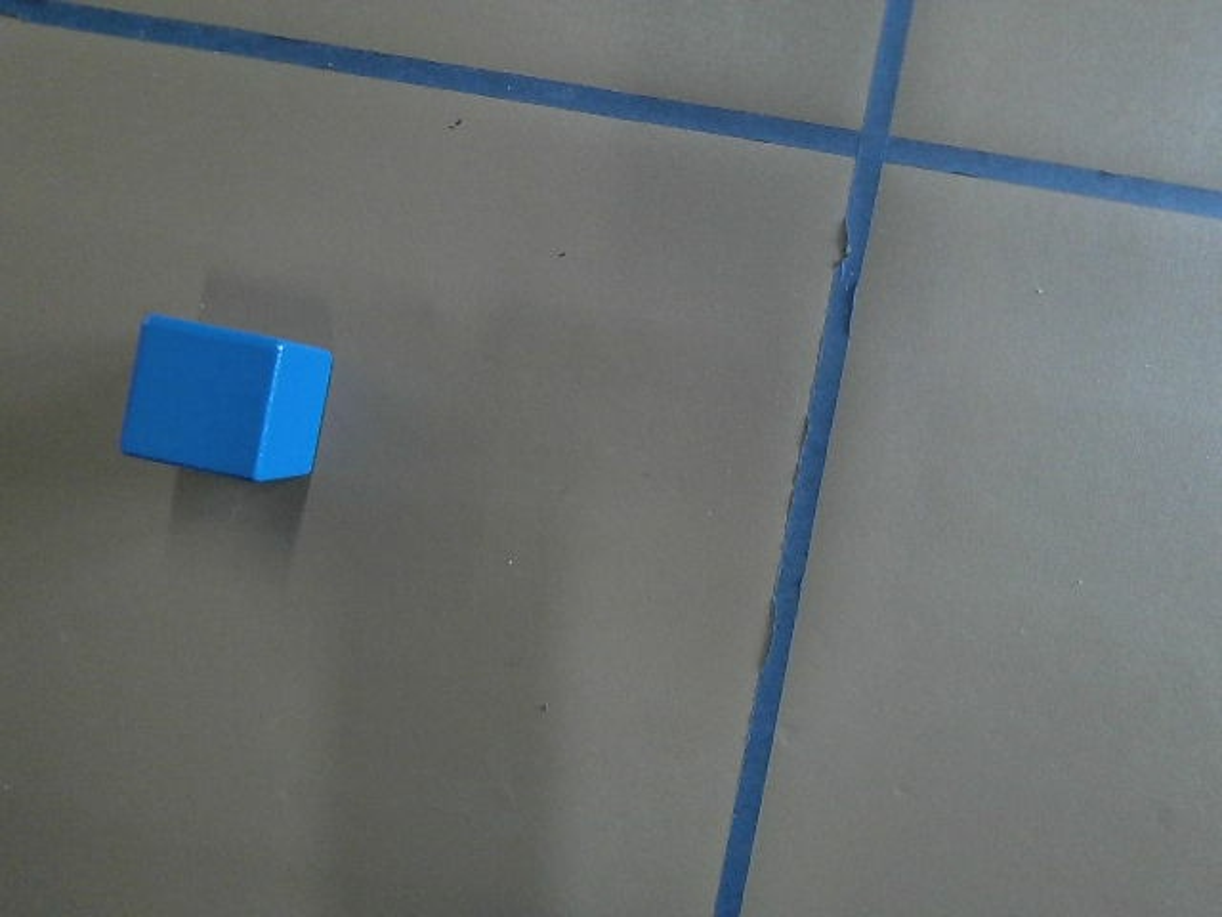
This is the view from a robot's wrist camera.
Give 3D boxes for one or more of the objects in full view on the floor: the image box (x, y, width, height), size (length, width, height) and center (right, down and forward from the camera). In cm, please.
1. blue cube: [122, 315, 210, 166], [5.3, 4.8, 5.1], [-13.5, -2.1, 32.2] cm

